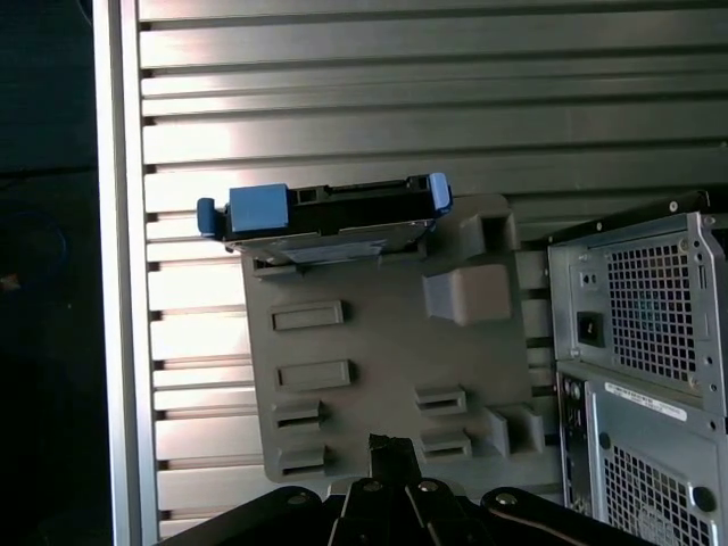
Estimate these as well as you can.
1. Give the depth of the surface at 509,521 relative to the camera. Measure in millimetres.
Maybe 99 mm.
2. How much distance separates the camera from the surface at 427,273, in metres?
The depth is 0.359 m.
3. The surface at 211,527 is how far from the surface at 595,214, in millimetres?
Best guess: 373 mm.
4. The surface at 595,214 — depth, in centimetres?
It's roughly 37.2 cm from the lens.
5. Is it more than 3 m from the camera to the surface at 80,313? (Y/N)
N.
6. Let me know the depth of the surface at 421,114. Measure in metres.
Estimated at 0.371 m.
